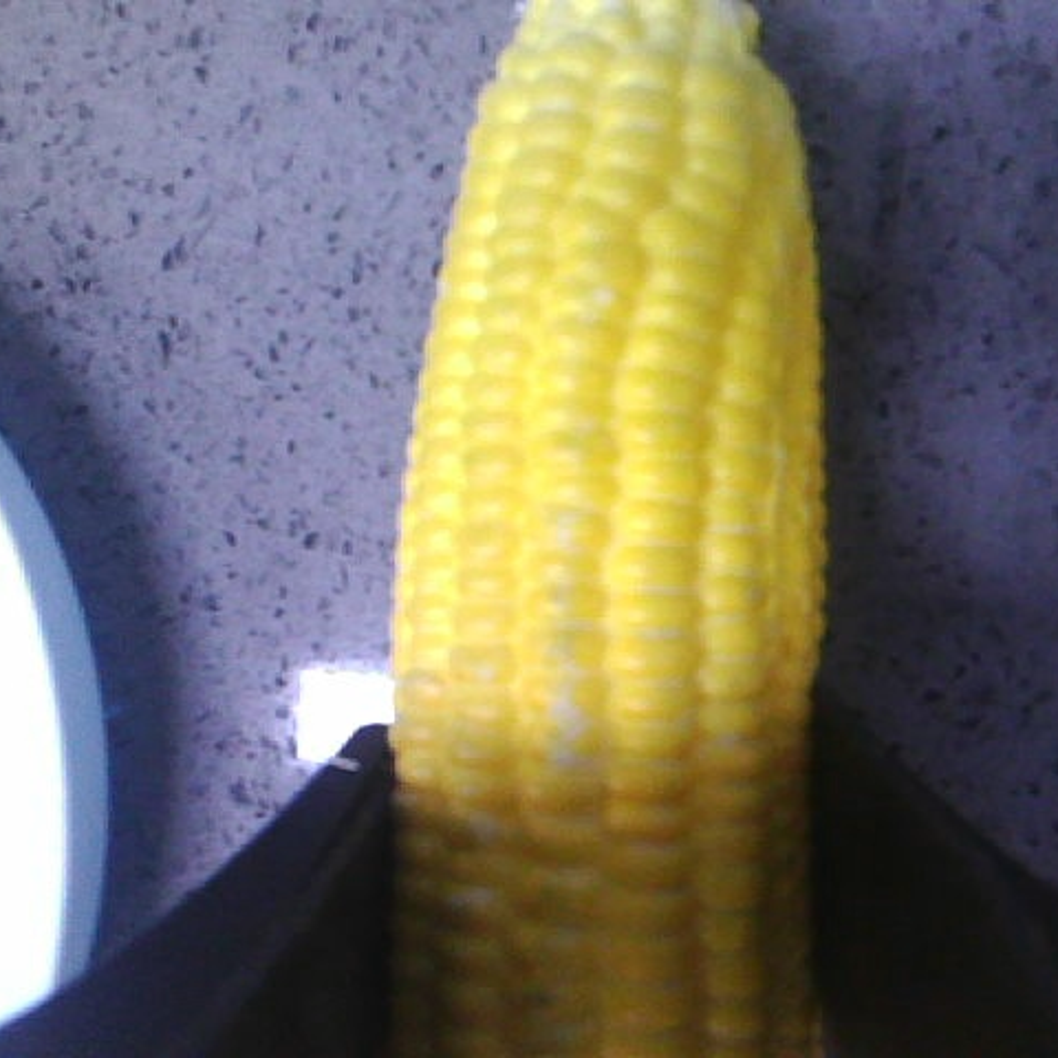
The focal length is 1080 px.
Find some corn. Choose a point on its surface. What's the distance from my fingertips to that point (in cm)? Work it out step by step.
Where the fingertips would meet: at (614, 801), depth ≈ 11.7 cm
Corn: at (609, 556), depth ≈ 9.4 cm
Ahead = object depth - fingertip depth = 9.4 - 11.7 = -2.3 cm
Right of the fingertips ≈ -0.1 cm
Down from the fingertips ≈ -2.7 cm
Distance = √(ahead² + right² + down²) = √((-2.3)² + (-0.1)² + (-2.7)²) = 3.5 cm
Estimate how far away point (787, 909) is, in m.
0.077
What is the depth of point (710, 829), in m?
0.091
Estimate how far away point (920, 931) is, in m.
0.083
